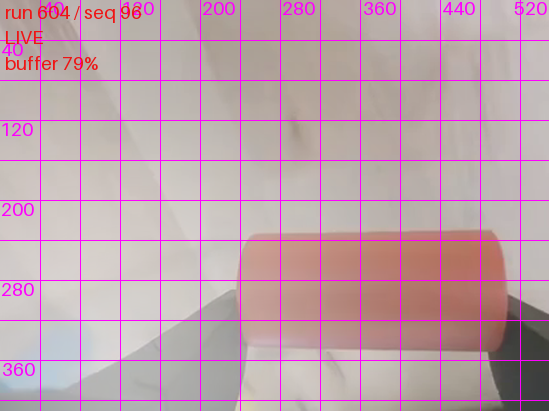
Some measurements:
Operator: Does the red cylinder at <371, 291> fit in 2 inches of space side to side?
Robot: yes
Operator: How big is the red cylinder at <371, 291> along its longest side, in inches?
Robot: It comes to about 2.2 inches.
